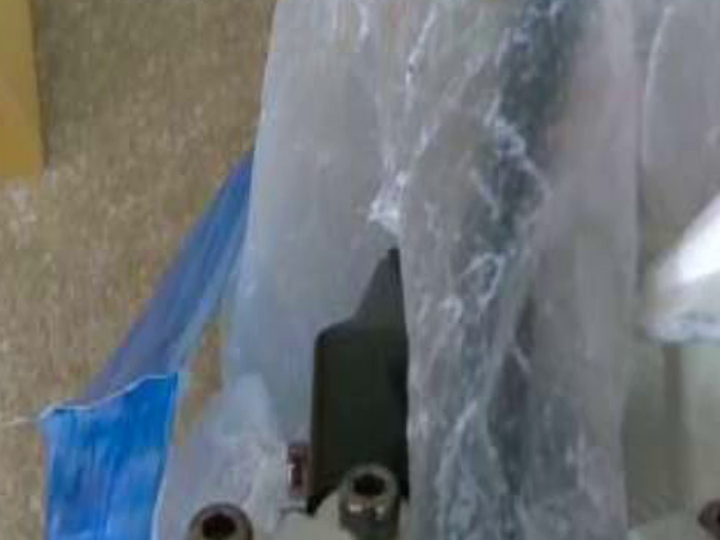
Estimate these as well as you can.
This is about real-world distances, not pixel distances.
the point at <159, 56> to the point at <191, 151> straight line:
44 millimetres
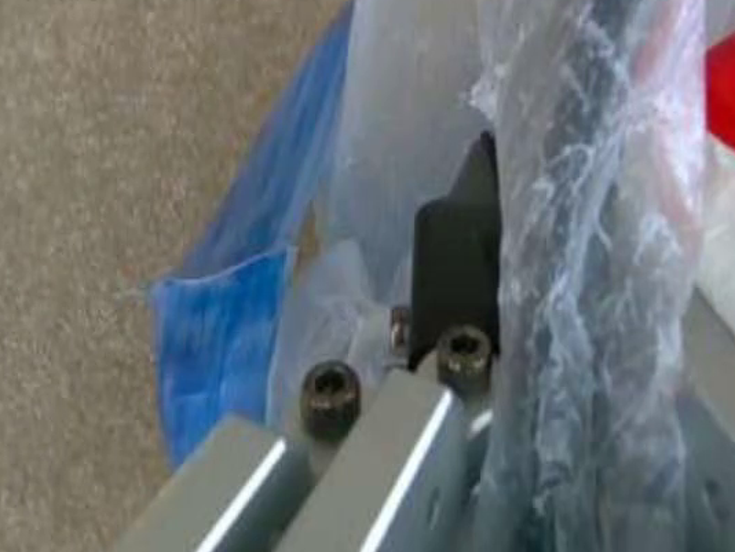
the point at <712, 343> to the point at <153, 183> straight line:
350 millimetres
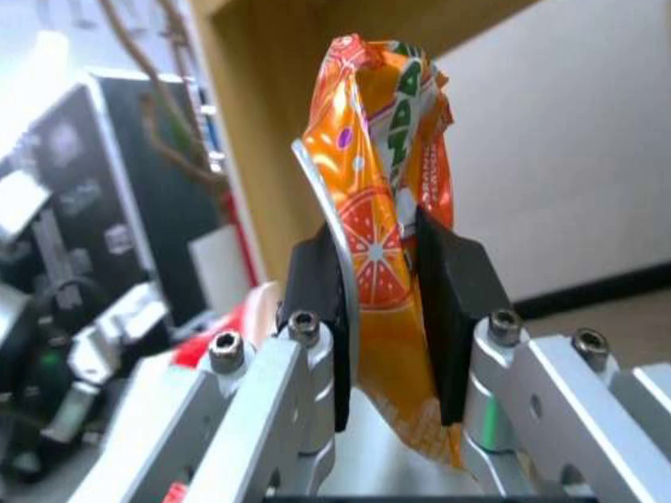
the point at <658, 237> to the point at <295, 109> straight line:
920 millimetres
